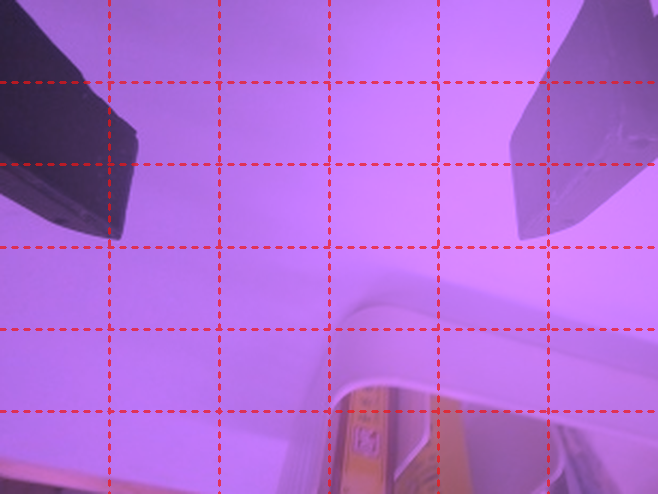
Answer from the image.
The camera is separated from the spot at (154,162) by 175 mm.
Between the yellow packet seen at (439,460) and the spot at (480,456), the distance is 71 mm.
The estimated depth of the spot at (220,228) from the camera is 189 mm.
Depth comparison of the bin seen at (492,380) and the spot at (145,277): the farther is the spot at (145,277).
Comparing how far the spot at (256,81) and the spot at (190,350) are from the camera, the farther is the spot at (190,350).
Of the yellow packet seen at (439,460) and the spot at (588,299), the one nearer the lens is the yellow packet seen at (439,460).
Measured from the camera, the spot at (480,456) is 210 mm away.
